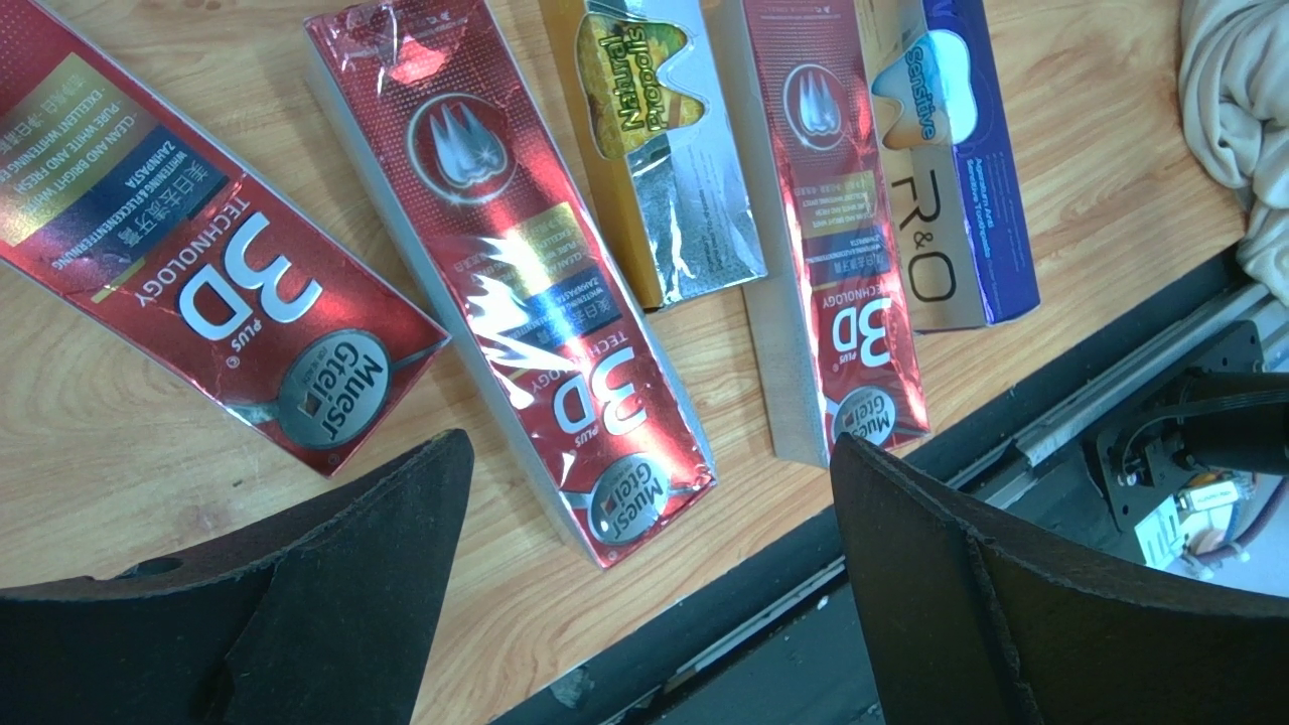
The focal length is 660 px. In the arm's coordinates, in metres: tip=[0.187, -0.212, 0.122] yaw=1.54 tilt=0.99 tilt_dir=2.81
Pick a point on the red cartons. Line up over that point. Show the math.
Red cartons: pixel (515, 287)
Going straight down, the gripper lands at: (556, 435)
Gap right in the picture ≈ -0.015 m
Gap up in the picture ≈ 0.049 m
Picture right, in the arm's axes = (cos(yaw), sin(yaw)) = (cos(1.54), sin(1.54)) = (0.031, 1.000)
Picture up, in the arm's axes = (-sin(yaw), cos(yaw)) = (-1.000, 0.031)
Move = gap right · picture right + gap up · picture up = -0.015 · (0.031, 1.000) + 0.049 · (-1.000, 0.031) = (-0.049, -0.013) m
Target = tip + move = (0.187, -0.212) + (-0.049, -0.013) = (0.138, -0.225) m
Length of the move = √((-0.049)² + (-0.013)²) = 0.051 m
Lined up to begin with (within 0.02 m)? 0.051 ≥ 0.02, so no
